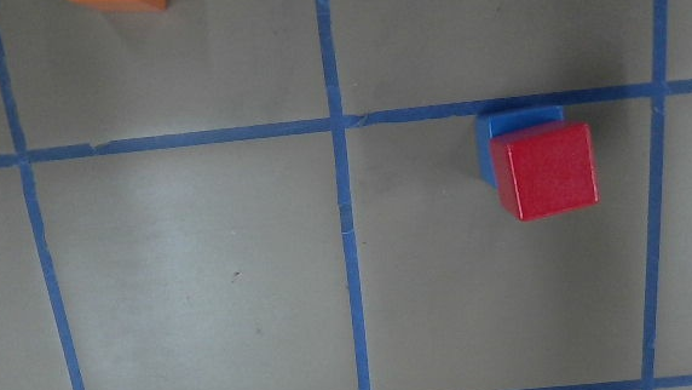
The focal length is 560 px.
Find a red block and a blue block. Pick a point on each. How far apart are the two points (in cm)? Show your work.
Red block: at (545, 161), depth ~ 33.7 cm
Blue block: at (490, 125), depth ~ 37.6 cm
Gap across the image ~ 3.9 cm
Depth gap = 37.6 - 33.7 = 3.9 cm
Total distance = sqrt(gap across the image**2 + depth gap**2) = sqrt(3.9**2 + 3.9**2) = 5.5 cm
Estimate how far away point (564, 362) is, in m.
0.473
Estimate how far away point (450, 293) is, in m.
0.458
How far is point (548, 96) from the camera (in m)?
0.417
